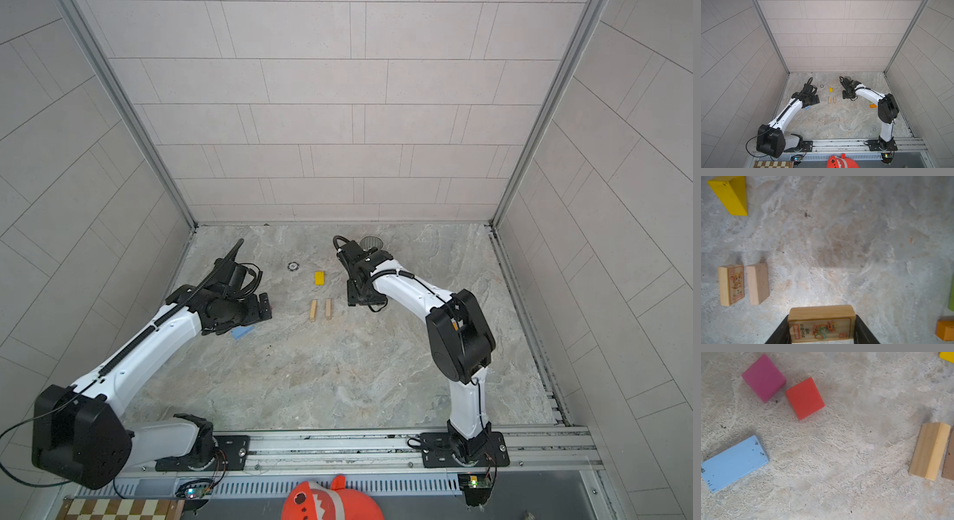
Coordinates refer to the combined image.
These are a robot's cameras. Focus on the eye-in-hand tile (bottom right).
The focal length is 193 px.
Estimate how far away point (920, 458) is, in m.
0.225
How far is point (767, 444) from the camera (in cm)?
20.5
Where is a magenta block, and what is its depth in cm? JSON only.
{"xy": [764, 377], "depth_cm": 18.4}
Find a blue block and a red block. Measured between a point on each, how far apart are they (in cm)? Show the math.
Blue block: at (733, 463), depth ≈ 18.6 cm
Red block: at (805, 398), depth ≈ 19.3 cm
Offset in the image plane ≈ 9.1 cm
Depth offset = 19.3 − 18.6 = 0.7 cm
Total distance = √(offset in the image plane² + depth offset²) = √(9.1² + 0.7²) = 9.1 cm
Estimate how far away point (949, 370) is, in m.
0.238
